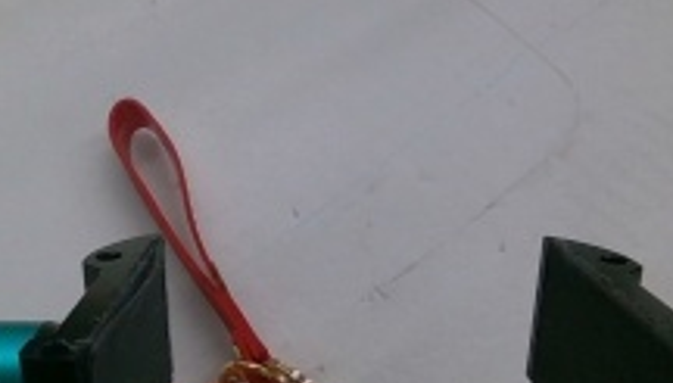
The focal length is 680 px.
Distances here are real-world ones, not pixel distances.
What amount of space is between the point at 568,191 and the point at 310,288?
10.3 centimetres

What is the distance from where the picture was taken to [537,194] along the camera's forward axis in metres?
0.25

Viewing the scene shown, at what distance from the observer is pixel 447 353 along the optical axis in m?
0.21

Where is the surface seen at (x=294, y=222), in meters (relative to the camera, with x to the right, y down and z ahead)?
(-0.014, 0.011, 0.228)

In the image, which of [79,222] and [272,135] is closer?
[79,222]

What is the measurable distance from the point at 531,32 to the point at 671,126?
0.217 feet

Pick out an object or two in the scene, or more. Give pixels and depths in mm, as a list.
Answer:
- red strap (172,194): 227 mm

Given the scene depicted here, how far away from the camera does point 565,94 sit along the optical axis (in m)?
0.28

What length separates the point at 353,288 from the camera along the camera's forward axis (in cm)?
21.7

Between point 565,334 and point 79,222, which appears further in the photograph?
point 79,222

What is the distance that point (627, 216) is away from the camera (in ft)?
0.81

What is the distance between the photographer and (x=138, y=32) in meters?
0.26

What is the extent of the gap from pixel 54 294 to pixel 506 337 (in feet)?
0.47

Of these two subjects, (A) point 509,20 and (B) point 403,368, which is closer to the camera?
(B) point 403,368

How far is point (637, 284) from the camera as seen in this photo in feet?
0.30

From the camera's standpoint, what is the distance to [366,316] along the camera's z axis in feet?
0.70

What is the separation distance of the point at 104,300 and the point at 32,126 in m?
0.18

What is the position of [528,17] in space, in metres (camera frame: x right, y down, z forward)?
(0.080, -0.072, 0.297)
